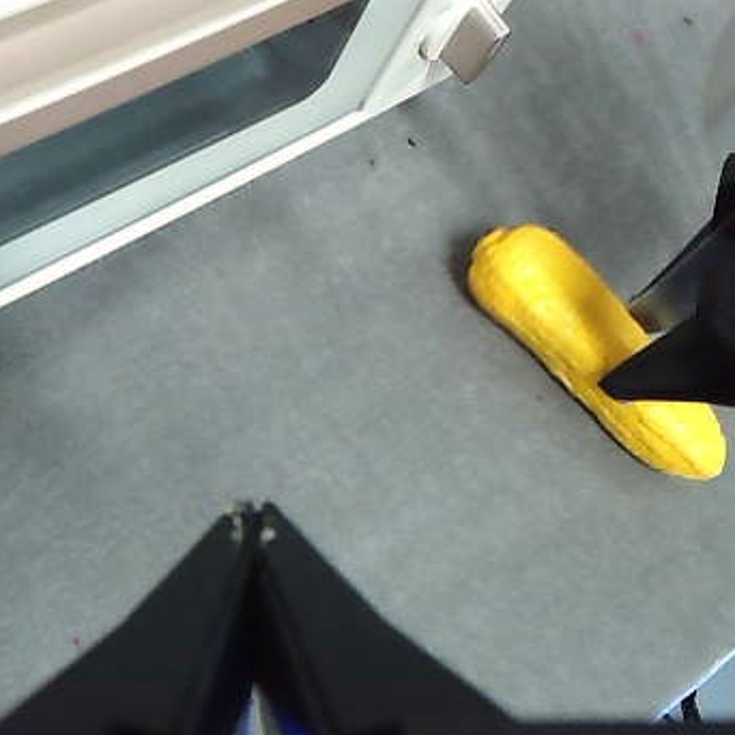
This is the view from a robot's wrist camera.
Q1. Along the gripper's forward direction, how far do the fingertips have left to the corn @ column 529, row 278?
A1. roughly 11.2in

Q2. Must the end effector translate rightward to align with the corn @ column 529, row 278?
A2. yes

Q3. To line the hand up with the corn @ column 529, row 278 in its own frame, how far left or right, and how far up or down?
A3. right: 4.5in, then down: 1.9in

